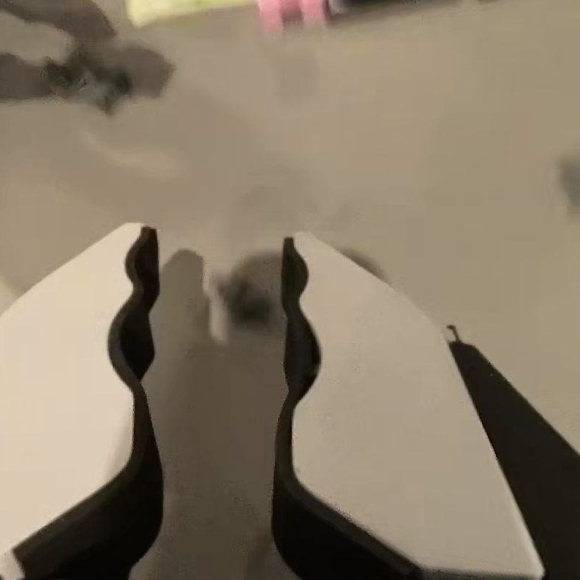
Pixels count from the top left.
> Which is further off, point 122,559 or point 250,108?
point 250,108
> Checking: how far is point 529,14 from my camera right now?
22 centimeters
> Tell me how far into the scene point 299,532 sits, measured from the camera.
7 centimeters
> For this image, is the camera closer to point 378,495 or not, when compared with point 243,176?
yes
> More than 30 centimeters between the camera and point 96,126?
no
